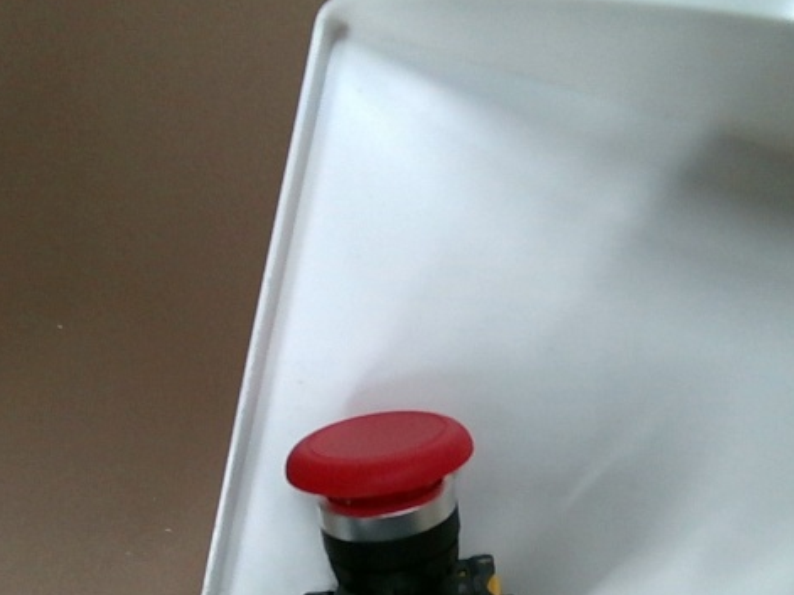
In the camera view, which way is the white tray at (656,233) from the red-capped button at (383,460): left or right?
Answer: right
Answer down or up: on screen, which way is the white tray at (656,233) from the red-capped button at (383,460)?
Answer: up
